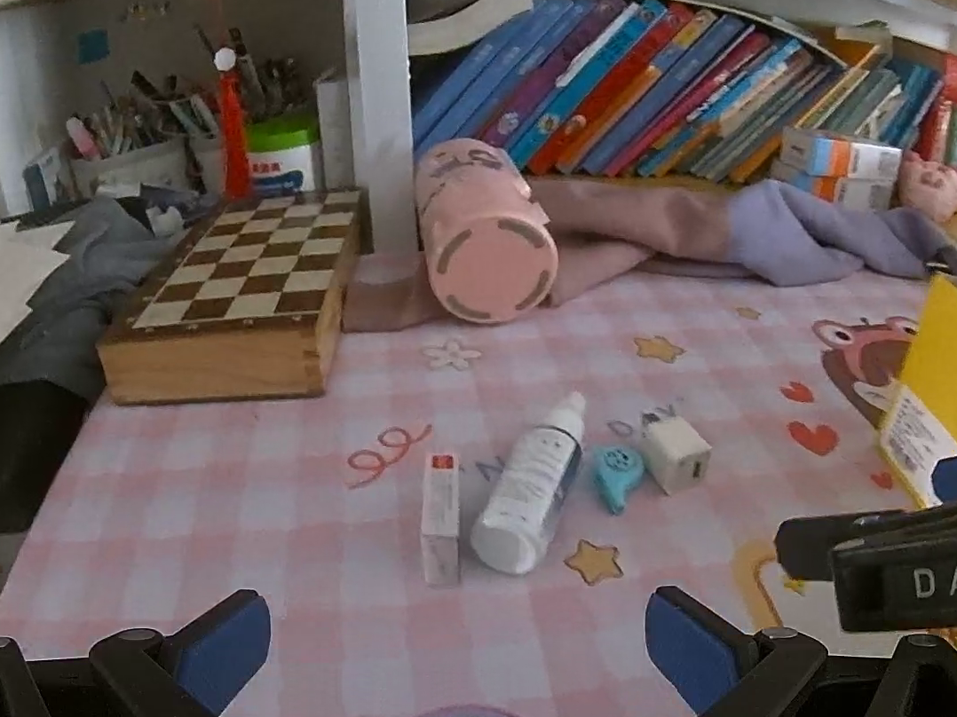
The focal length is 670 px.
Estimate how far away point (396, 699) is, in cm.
24.5
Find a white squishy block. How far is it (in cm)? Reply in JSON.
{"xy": [671, 447], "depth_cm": 32.5}
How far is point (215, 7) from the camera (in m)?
0.656
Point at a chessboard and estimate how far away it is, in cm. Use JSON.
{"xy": [237, 315], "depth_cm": 38.8}
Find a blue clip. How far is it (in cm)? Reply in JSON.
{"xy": [617, 468], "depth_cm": 33.2}
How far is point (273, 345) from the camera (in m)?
0.381
